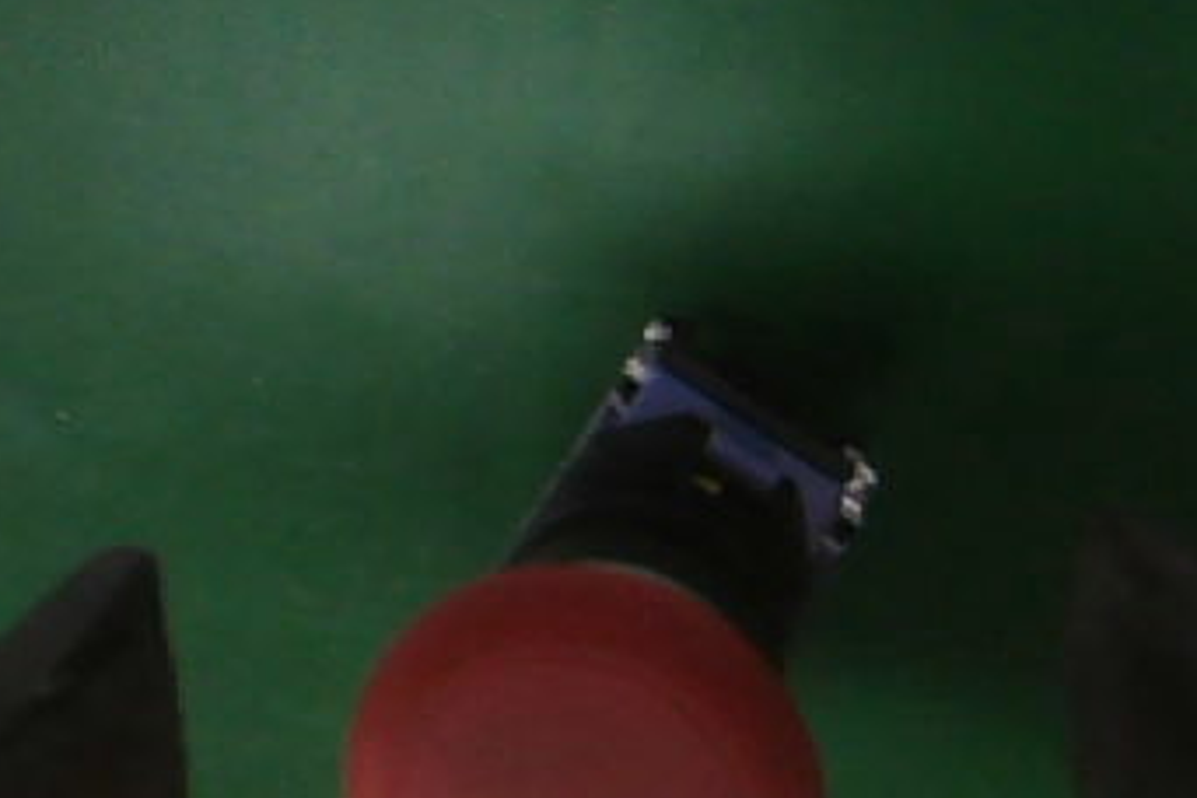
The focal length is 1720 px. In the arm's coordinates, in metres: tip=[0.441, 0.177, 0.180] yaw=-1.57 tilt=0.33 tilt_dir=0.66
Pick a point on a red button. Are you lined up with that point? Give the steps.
Red button: at (582, 778)
Going straight down, the gripper lands at: (676, 617)
Offset right in the picture ≈ -0.007 m
Offset up in the picture ≈ -0.011 m
Picture right, in the arm's axes = (cos(yaw), sin(yaw)) = (cos(-1.57), sin(-1.57)) = (0.001, -1.000)
Picture up, in the arm's axes = (-sin(yaw), cos(yaw)) = (1.000, 0.001)
Move = offset right × picture right + offset up × picture up = -0.007 × (0.001, -1.000) + (-0.011) × (1.000, 0.001) = (-0.011, 0.007) m
Goal = tip + move = (0.441, 0.177) + (-0.011, 0.007) = (0.430, 0.184) m
Distance to move = √((-0.011)² + 0.007²) = 0.013 m
Lined up (within 0.02 m)? 0.013 < 0.02, so yes
